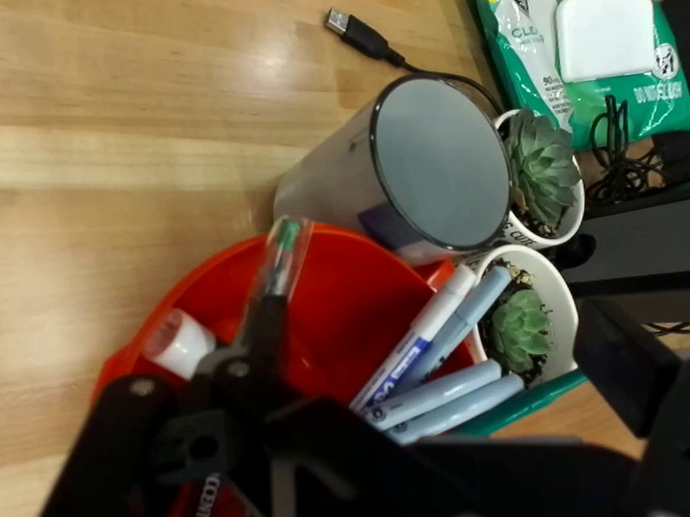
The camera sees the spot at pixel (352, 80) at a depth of 12.6in.
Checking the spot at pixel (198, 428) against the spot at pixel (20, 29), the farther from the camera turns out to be the spot at pixel (20, 29).
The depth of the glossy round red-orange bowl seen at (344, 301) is 8.8in.
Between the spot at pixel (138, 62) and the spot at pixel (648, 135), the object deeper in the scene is the spot at pixel (648, 135).
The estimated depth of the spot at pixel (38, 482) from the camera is 7.6in.
